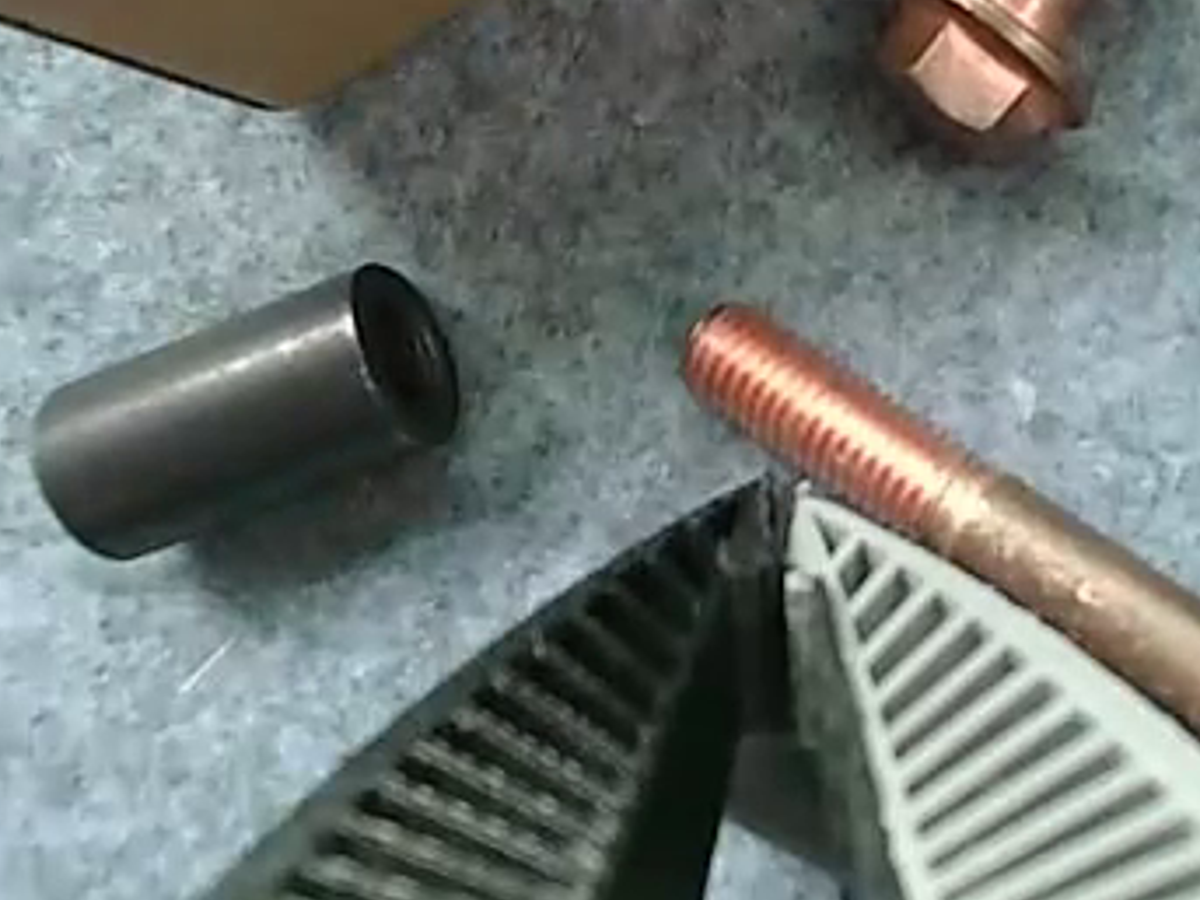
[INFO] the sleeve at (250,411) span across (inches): 0.7
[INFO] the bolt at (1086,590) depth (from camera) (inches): 5.0
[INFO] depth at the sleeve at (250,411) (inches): 5.4
